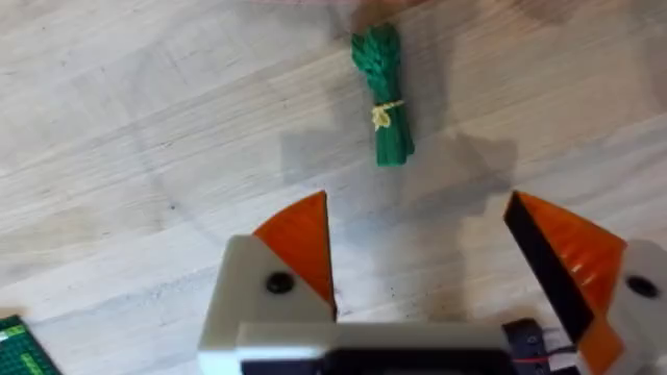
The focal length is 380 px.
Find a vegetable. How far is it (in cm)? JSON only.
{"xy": [385, 96], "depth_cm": 26.7}
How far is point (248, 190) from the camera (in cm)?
31.7
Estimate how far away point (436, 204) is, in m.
0.317
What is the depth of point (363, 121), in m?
0.295
